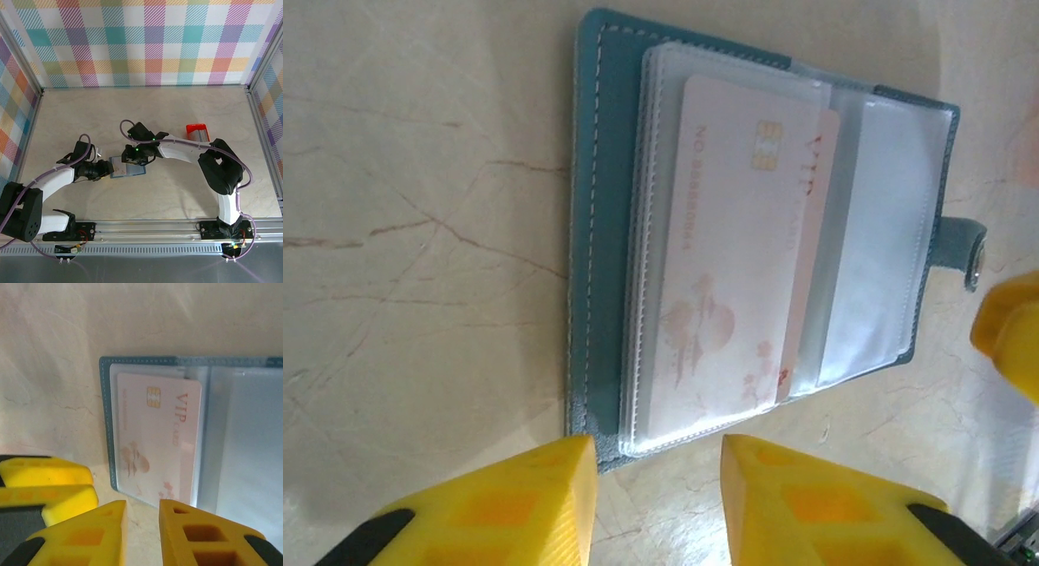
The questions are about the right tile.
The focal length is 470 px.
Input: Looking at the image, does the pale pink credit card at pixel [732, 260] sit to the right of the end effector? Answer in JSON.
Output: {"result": true}
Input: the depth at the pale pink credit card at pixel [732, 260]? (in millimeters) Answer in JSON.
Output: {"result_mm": 115}
